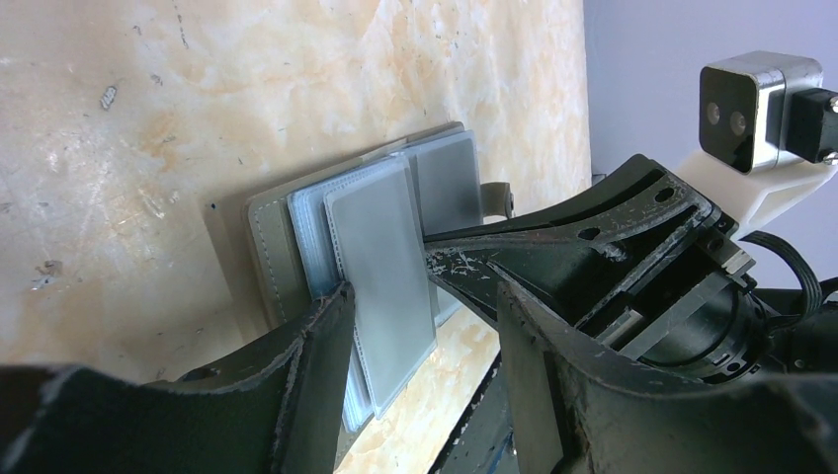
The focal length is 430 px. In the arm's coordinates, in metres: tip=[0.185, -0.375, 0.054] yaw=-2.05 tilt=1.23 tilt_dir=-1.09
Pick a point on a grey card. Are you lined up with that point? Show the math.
Grey card: pixel (380, 268)
Going straight down, the gripper lands at: (337, 285)
Error right in the image ≈ 0.009 m
Error up in the image ≈ 0.007 m
Image right, in the arm's axes = (cos(yaw), sin(yaw)) = (cos(-2.05), sin(-2.05)) = (-0.461, -0.887)
Image up, in the arm's axes = (-sin(yaw), cos(yaw)) = (0.887, -0.461)
Move = error right × image right + error up × image up = 0.009 × (-0.461, -0.887) + 0.007 × (0.887, -0.461) = (0.002, -0.011) m
Goal = tip + move = (0.185, -0.375) + (0.002, -0.011) = (0.187, -0.386) m
Length of the move = √(0.002² + (-0.011)²) = 0.011 m
Lined up (within 0.02 m)? 0.011 < 0.02, so yes
